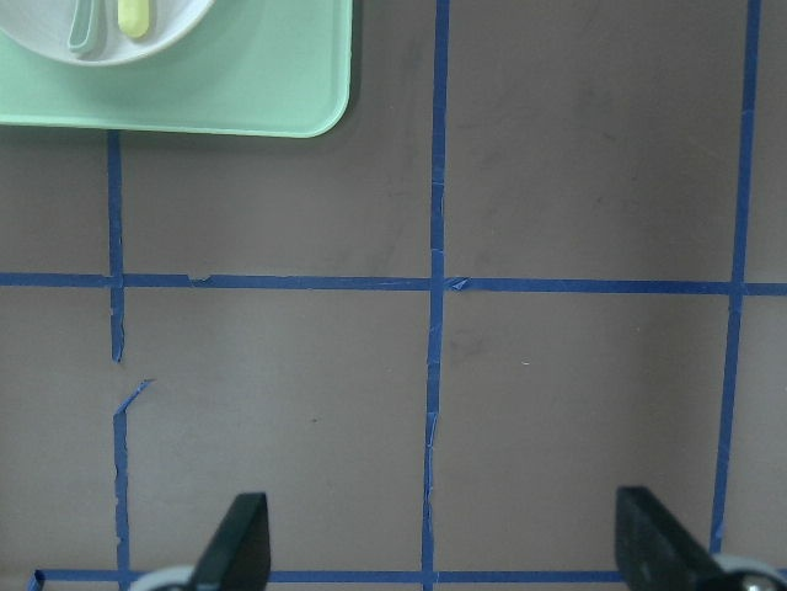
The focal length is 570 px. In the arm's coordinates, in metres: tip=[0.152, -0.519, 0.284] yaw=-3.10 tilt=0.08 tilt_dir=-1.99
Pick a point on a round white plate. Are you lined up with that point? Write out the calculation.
Round white plate: pixel (37, 24)
Going straight down, the gripper lands at: (402, 361)
Offset right in the picture: about -0.259 m
Offset up in the picture: about 0.254 m
Picture right, in the arm's axes = (cos(yaw), sin(yaw)) = (cos(-3.10), sin(-3.10)) = (-0.999, -0.042)
Picture up, in the arm's axes = (-sin(yaw), cos(yaw)) = (0.042, -0.999)
Move = offset right * picture right + offset up * picture up = -0.259 * (-0.999, -0.042) + 0.254 * (0.042, -0.999) = (0.269, -0.243) m
Target = tip + move = (0.152, -0.519) + (0.269, -0.243) = (0.421, -0.762) m
Distance to move = sqrt(0.269^2 + (-0.243)^2) = 0.363 m
Lined up (within 0.02 m)? 0.363 >= 0.02, so no
